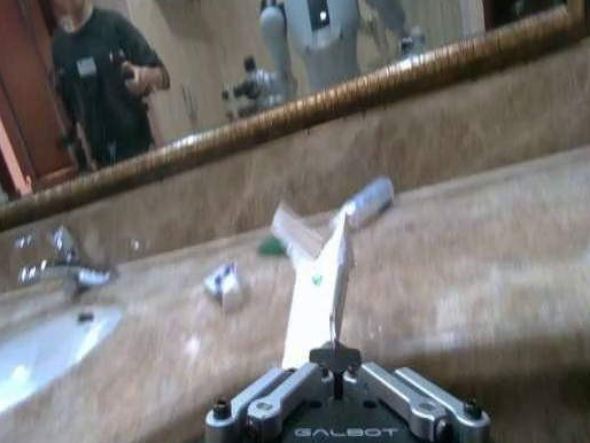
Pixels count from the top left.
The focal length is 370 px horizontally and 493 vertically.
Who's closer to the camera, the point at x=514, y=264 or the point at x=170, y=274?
The point at x=514, y=264, it seems.
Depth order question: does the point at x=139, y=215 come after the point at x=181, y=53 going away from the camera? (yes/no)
no
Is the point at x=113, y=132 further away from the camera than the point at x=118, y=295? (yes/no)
yes
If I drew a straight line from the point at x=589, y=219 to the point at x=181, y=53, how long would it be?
Straight line: 109.0 inches.
